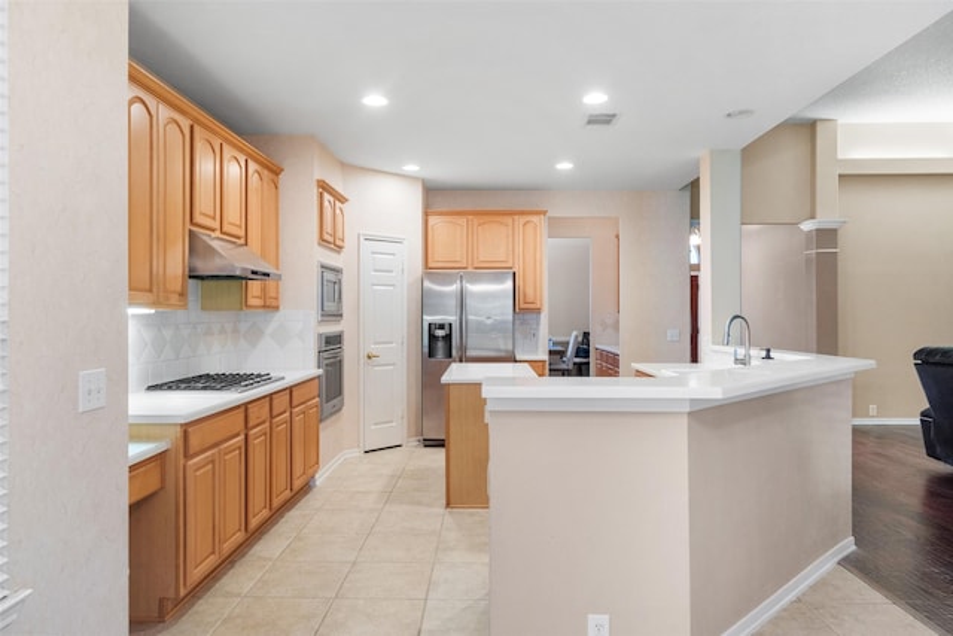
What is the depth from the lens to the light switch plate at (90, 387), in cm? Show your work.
Opposite edges: (92, 369), (92, 410)
Physical size parallel to the image plane ~ 12.1 cm
Size in pixels = 410 - 369 = 41 px
Focal length ~ 570 px
Distance = focal length * physical size / size in pixels = 570 * 12.1 / 41 = 168.2 cm
